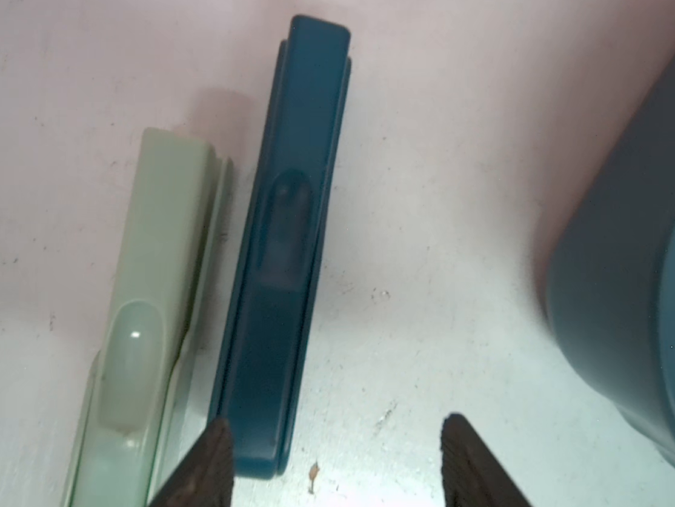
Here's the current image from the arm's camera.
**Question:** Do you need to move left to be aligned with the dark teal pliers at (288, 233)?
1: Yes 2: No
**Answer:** 1

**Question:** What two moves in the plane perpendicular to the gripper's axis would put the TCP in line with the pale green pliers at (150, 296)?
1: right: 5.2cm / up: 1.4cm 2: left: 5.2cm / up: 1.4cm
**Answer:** 2

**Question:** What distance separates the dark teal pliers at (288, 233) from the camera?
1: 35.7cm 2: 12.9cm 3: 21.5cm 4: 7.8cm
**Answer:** 2

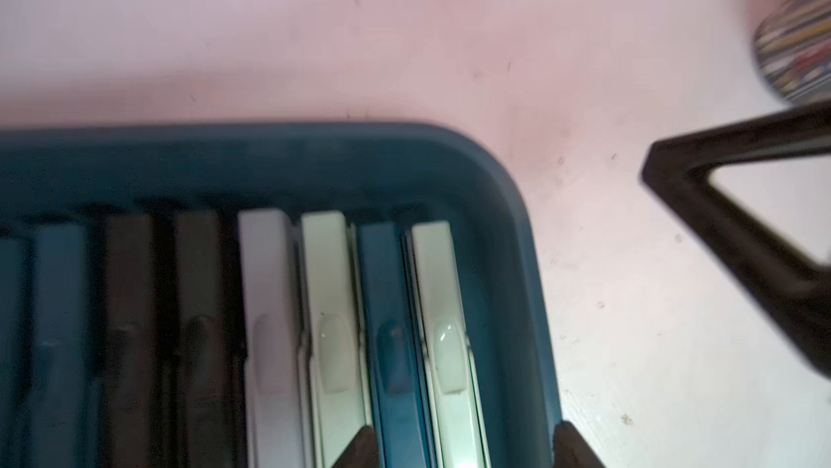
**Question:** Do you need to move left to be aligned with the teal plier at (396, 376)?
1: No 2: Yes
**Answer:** 2

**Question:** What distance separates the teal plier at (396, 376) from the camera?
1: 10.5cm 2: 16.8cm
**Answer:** 2

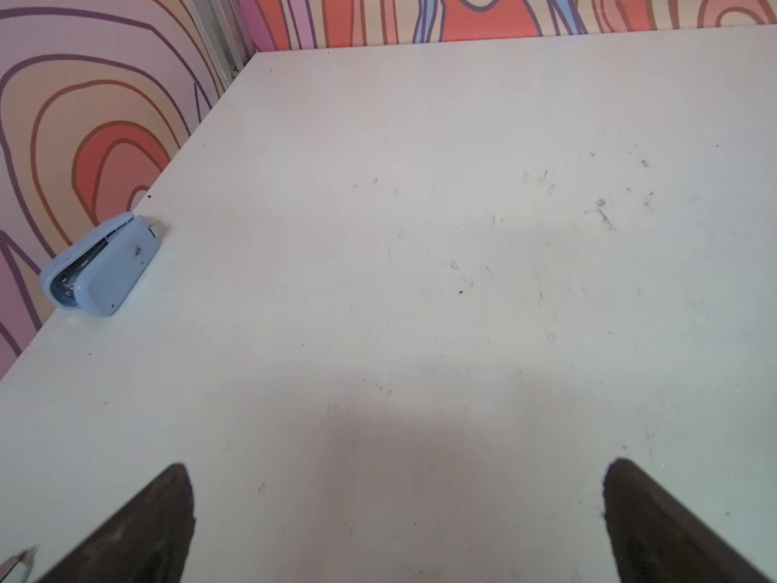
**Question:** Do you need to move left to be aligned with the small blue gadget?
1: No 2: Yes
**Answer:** 2

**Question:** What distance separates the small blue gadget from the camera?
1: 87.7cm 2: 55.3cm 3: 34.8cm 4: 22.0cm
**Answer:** 4

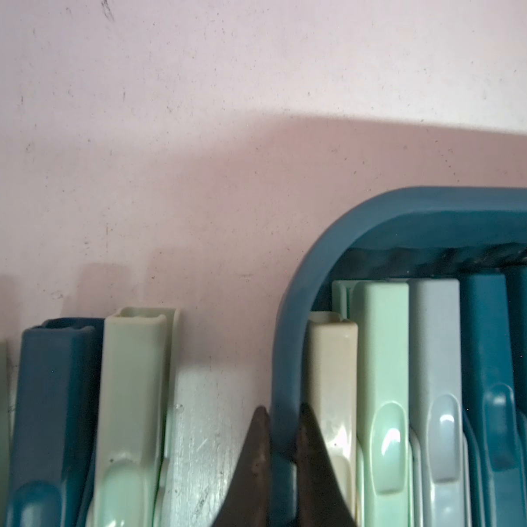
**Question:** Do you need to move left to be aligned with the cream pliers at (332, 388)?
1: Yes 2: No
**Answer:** 2

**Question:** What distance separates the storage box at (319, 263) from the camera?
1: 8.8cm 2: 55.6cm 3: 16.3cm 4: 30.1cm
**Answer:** 1

